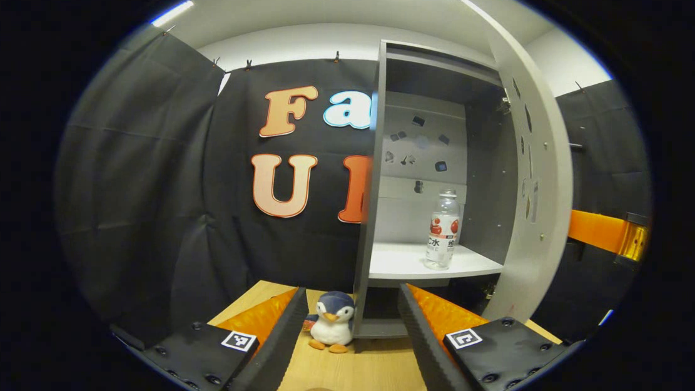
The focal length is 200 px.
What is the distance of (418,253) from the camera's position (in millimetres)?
507

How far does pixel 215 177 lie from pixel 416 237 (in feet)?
3.087

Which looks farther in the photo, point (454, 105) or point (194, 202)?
point (194, 202)

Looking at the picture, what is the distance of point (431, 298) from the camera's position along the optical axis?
112mm

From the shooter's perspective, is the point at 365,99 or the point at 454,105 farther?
the point at 365,99

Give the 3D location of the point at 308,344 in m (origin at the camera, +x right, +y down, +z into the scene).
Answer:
(-0.121, 0.508, 0.435)

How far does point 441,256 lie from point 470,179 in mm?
380

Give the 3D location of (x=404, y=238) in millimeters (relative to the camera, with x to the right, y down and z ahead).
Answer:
(193, 163, 644)

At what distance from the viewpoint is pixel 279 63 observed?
890mm

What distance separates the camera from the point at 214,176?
0.824 m

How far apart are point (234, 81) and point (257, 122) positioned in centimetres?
44.3

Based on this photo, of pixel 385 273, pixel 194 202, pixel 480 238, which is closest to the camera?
pixel 385 273

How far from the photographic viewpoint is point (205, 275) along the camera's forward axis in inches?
28.64

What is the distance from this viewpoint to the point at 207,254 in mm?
766

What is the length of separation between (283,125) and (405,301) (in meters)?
0.932

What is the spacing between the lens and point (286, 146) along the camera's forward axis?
2.782 feet

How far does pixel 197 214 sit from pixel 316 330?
0.786 meters

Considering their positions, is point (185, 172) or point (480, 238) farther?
point (185, 172)

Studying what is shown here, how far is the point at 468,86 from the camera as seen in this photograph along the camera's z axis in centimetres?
45.0

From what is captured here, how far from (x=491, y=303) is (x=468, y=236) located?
0.926 feet

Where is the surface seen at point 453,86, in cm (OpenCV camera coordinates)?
(33.8, -40.3, 48.7)

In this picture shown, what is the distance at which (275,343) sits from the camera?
2.63 inches

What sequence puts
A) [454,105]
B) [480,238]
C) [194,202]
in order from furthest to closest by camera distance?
1. [194,202]
2. [454,105]
3. [480,238]
